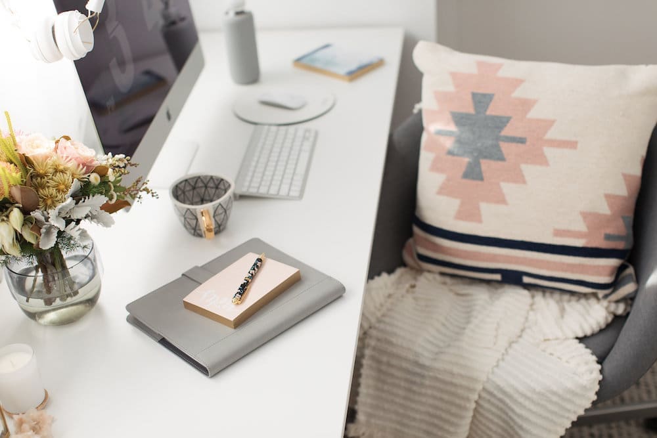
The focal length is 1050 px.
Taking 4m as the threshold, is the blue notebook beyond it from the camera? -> no
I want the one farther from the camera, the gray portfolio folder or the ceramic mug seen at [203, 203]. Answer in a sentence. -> As for the gray portfolio folder and the ceramic mug seen at [203, 203], the farther away is the ceramic mug.
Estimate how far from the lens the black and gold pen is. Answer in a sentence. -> Along the camera's viewing axis, the black and gold pen is 1.44m out.
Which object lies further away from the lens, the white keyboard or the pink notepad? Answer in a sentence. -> Comparing how far the white keyboard and the pink notepad are from the camera, the farther is the white keyboard.
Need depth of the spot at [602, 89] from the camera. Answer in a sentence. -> Measured from the camera, the spot at [602, 89] is 1.65m away.
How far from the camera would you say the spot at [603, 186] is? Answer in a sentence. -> The spot at [603, 186] lies at roughly 1.67m from the camera.
